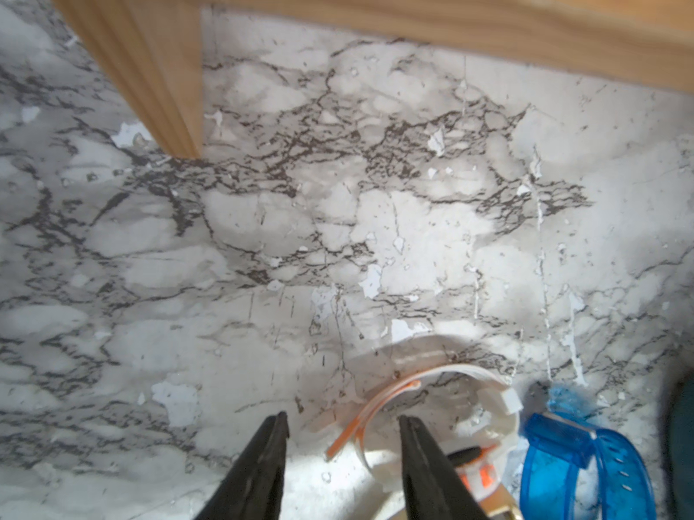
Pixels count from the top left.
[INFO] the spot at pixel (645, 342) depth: 16 cm.
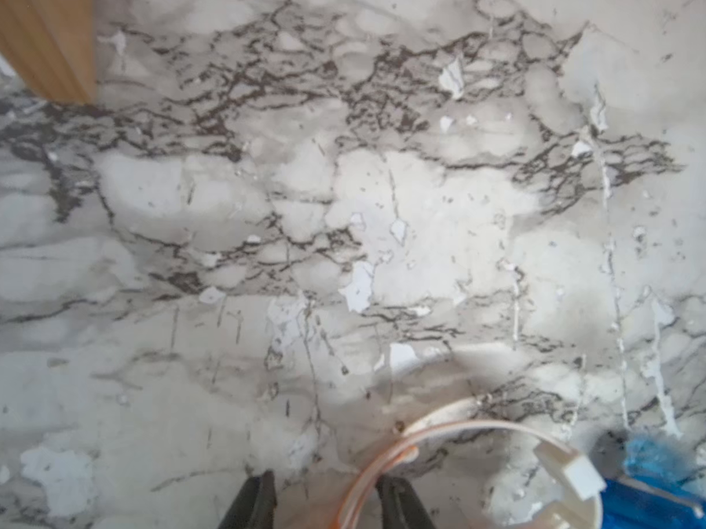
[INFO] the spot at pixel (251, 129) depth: 10 cm.
